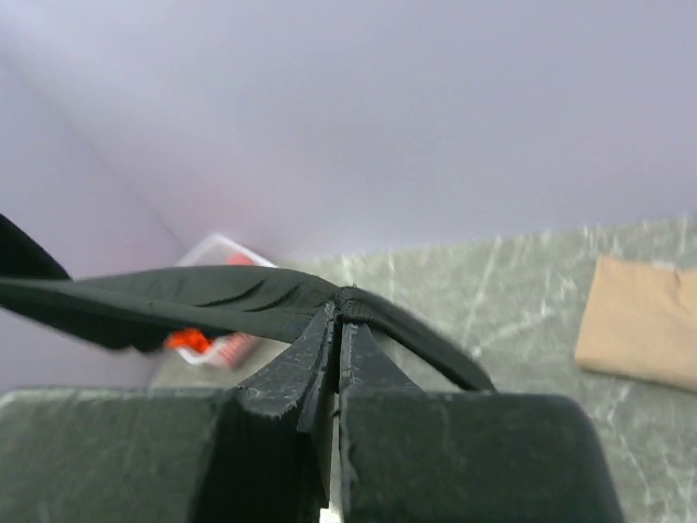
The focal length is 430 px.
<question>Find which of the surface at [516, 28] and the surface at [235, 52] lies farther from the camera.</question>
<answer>The surface at [235, 52].</answer>
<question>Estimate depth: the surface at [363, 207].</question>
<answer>0.928 meters.</answer>
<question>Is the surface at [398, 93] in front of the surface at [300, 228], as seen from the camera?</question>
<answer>Yes.</answer>
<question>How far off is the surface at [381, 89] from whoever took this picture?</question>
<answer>0.721 meters.</answer>
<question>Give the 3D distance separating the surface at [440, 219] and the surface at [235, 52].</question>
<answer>0.501 meters.</answer>
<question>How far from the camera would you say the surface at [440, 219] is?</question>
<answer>0.905 meters.</answer>
